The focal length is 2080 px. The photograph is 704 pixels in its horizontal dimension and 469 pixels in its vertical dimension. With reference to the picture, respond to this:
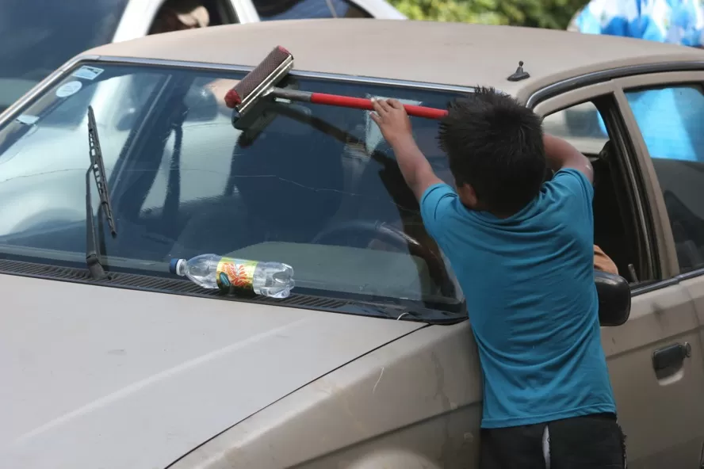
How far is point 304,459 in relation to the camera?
13.5 ft

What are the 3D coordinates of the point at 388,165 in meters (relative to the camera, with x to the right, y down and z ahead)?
(0.10, -0.18, 5.54)

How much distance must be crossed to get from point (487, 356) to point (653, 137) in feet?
6.70

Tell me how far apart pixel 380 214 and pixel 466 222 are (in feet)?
2.29

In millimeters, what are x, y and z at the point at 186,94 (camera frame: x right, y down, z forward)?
(-503, -426, 6340)

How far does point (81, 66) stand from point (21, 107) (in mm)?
260

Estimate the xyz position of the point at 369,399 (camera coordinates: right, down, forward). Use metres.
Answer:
(0.04, 0.35, 4.37)

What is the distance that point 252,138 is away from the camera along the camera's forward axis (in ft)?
19.4

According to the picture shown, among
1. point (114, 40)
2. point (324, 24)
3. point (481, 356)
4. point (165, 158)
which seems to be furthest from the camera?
point (114, 40)

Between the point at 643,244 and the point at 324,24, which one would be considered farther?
the point at 324,24

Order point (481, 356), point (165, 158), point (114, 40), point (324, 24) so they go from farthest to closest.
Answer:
point (114, 40) > point (324, 24) > point (165, 158) > point (481, 356)

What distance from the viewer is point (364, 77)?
19.2 ft

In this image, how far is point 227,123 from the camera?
19.7 ft

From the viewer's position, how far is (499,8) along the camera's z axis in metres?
22.1

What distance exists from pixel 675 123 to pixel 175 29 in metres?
4.78

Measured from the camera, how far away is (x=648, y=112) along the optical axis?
657 centimetres

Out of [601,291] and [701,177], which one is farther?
[701,177]

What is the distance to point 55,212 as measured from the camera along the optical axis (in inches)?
236

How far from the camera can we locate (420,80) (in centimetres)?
574

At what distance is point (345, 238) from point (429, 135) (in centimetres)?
37

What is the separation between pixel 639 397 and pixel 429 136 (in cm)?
90

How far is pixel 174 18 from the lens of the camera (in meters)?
11.2

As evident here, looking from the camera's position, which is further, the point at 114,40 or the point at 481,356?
the point at 114,40
